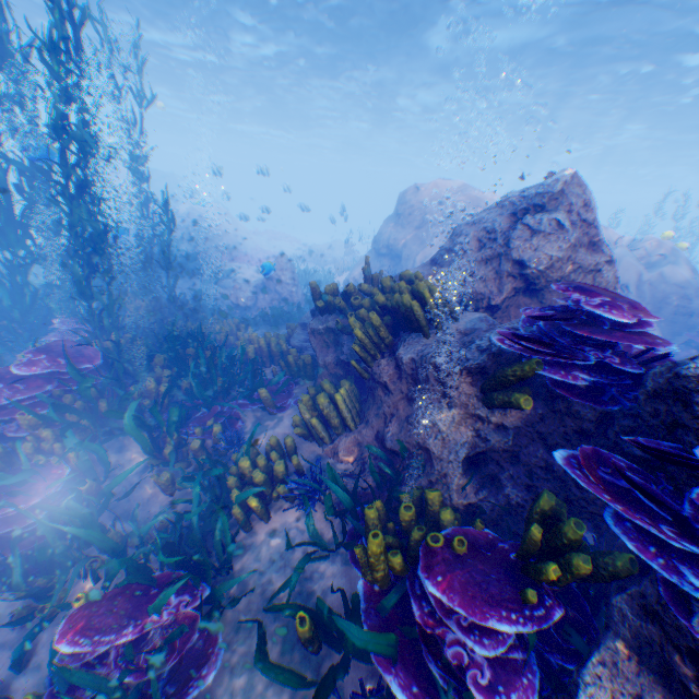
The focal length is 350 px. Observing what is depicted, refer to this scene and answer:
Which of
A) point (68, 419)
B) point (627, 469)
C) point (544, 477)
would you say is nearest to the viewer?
point (627, 469)

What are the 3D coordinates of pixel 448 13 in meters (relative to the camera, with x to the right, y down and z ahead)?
(4.43, -15.04, 15.65)

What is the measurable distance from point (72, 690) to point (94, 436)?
10.6 feet

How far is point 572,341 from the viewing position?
9.60ft

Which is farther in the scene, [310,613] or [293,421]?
[293,421]

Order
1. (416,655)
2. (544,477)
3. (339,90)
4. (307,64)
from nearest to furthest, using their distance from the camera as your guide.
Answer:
(416,655) → (544,477) → (307,64) → (339,90)

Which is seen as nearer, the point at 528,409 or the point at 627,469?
the point at 627,469

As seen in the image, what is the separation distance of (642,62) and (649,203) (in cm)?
8011

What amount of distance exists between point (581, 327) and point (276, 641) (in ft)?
12.7

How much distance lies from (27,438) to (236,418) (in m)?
2.87

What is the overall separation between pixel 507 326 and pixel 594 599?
8.17ft

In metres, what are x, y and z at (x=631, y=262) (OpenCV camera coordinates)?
(8.08, -2.49, 10.01)

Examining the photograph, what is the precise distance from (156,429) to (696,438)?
606 centimetres

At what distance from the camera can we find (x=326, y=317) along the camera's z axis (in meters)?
6.20

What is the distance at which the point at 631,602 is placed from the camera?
7.52 ft

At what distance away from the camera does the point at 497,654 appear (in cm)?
245

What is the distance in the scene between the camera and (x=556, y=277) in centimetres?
493

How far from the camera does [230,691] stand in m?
3.06

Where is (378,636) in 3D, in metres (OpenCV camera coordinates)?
(0.21, 2.08, 2.53)

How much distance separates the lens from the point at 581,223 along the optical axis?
200 inches

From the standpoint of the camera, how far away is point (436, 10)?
15.5m

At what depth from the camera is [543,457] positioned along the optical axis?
3268mm
